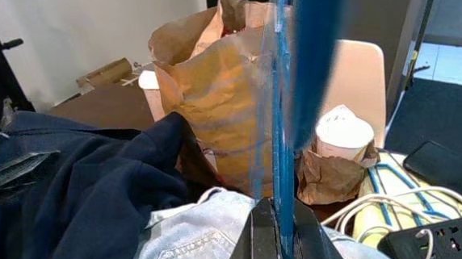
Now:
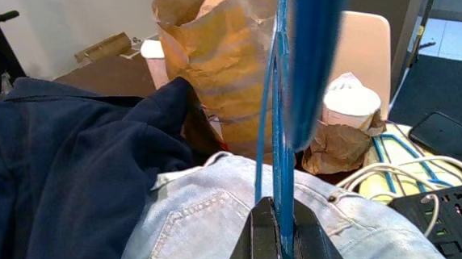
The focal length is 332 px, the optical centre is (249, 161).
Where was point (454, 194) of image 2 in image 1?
[449, 227]
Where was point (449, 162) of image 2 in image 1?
[444, 193]
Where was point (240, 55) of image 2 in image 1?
[233, 91]
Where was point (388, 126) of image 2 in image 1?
[382, 156]
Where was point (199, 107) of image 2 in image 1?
[194, 141]
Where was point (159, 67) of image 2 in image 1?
[156, 98]
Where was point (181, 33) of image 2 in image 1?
[175, 72]
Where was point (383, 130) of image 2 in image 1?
[377, 161]
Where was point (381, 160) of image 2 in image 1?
[376, 191]
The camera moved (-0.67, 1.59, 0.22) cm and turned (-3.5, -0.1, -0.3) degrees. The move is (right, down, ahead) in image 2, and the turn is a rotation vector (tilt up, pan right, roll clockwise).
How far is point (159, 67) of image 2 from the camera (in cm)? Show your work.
Match in image 1: (156, 98)
Lens distortion: small
Corrected for the turn = (156, 98) rotated by (3.5, 0.1, 0.3) degrees = (156, 76)
Disparity in y = 76 − 67 = 9 px, too small to triangulate
Estimated depth ≈ 62.4 cm
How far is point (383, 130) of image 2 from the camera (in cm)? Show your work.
Match in image 1: (377, 161)
Lens distortion: small
Corrected for the turn = (377, 161) rotated by (3.5, 0.1, 0.3) degrees = (378, 141)
Disparity in y = 141 − 130 = 11 px
Pixels from centre = 141 − 161 = -20 px
Depth = (focal length × move down − pixels from centre × move ahead) / disparity = (332 × 1.59 − (-20) × 0.22) / 11 = (527.88 − (-4.4)) / 11 = 532.28 / 11 = 48.4 cm
